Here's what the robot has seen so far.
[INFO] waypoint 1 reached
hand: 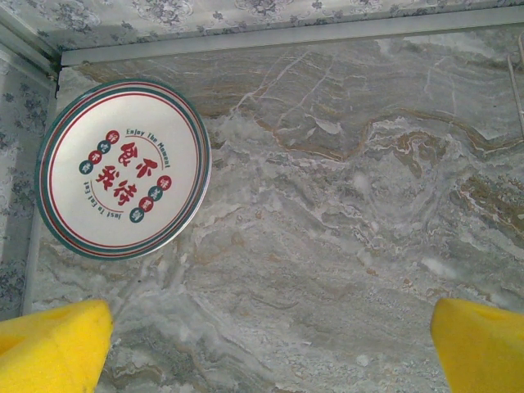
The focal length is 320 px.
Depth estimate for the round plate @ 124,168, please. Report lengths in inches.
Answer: 13.8 inches, roughly.
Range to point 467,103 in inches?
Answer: Around 13.1 inches.
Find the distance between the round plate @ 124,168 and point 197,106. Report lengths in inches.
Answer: The distance is about 4.3 inches.
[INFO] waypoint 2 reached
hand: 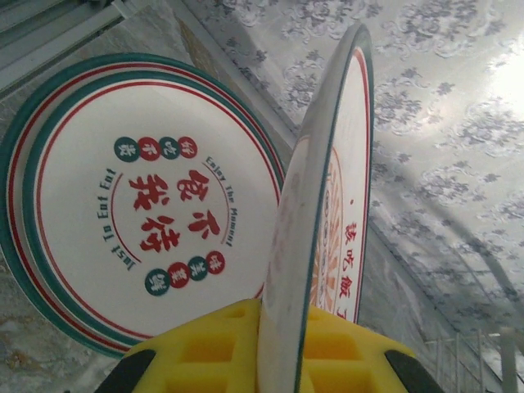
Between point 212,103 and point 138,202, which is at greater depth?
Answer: My answer is point 212,103.
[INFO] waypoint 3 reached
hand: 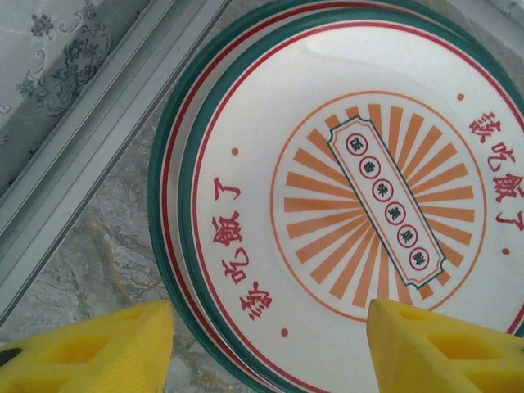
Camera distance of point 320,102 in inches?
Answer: It's about 5.9 inches away.
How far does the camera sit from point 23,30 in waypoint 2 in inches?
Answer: Roughly 9.0 inches.
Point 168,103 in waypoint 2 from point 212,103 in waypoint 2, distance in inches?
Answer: About 1.4 inches apart.
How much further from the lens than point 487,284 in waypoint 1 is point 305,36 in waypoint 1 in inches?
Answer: 3.5 inches, approximately.
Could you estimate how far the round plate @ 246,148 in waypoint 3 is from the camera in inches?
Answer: That's 5.5 inches.
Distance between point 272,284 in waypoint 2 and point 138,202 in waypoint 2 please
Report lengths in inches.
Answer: Just about 6.3 inches.
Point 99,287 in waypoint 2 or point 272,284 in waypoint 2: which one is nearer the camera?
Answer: The nearer one is point 272,284 in waypoint 2.
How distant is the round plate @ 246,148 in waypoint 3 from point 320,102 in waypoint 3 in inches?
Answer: 1.7 inches
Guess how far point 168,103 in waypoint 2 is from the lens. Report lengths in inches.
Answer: 8.9 inches or so.
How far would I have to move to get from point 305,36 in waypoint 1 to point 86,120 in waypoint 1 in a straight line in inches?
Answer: Roughly 10.8 inches in a straight line.
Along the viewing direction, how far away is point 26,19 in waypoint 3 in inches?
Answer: 5.6 inches.
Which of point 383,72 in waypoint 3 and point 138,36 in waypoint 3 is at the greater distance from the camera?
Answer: Point 138,36 in waypoint 3 is more distant.
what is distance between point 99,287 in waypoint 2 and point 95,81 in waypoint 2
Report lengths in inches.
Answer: approx 4.6 inches
